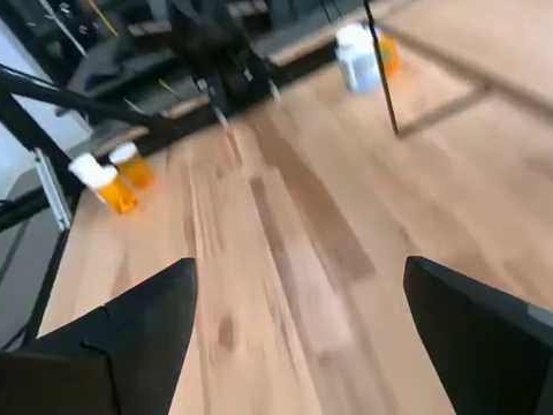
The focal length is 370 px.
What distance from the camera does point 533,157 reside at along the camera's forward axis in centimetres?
35.4

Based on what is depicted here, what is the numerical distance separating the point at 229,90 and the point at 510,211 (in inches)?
19.30

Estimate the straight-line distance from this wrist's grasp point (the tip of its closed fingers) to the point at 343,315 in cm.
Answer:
22.3

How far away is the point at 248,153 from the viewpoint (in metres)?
0.555

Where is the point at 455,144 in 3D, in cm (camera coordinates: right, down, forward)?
(19.4, -6.8, 40.6)

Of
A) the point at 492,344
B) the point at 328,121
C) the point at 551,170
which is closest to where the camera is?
the point at 492,344

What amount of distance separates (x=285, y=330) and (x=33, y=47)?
3759 mm

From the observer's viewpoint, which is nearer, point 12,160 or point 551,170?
point 551,170

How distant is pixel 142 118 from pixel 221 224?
31.3 cm

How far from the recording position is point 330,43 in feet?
2.268

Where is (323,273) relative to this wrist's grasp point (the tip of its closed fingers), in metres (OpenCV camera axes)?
(0.035, 0.044, 0.244)

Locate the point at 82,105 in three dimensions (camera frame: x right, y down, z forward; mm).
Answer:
(-332, -174, 629)

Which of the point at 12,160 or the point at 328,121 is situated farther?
the point at 12,160

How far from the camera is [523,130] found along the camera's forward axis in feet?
1.255

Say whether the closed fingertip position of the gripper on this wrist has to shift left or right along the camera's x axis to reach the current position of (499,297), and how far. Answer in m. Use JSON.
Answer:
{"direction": "right", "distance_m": 0.037}

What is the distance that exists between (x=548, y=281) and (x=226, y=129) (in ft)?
1.631

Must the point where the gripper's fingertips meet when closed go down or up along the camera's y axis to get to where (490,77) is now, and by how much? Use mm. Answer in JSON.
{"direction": "up", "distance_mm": 100}

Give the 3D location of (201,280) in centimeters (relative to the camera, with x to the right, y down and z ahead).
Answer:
(-8.3, 8.1, 41.0)

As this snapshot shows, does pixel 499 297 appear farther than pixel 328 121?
No

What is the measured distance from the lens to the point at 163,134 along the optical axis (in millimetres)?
683

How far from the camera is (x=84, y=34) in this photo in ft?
10.449

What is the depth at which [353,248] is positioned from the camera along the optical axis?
0.361 m

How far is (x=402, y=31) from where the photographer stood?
32.2 cm

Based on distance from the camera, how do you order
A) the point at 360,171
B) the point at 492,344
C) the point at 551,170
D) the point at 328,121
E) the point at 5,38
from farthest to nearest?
1. the point at 5,38
2. the point at 328,121
3. the point at 360,171
4. the point at 551,170
5. the point at 492,344

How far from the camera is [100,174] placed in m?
0.550

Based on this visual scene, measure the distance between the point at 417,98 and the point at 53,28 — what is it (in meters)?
3.578

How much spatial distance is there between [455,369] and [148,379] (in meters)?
0.066
